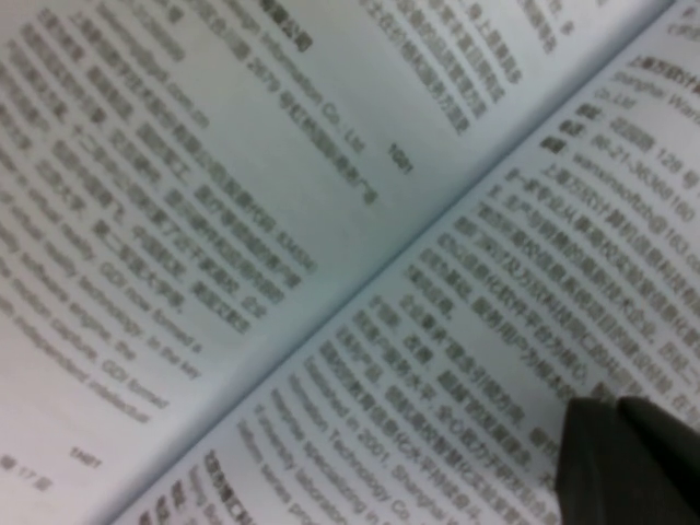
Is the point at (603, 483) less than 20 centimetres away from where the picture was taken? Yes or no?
yes
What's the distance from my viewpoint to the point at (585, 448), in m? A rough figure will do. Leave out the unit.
0.10
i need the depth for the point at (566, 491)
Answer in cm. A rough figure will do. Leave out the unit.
11
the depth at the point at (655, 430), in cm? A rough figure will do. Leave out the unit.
10
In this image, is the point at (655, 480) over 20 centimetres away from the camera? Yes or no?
no
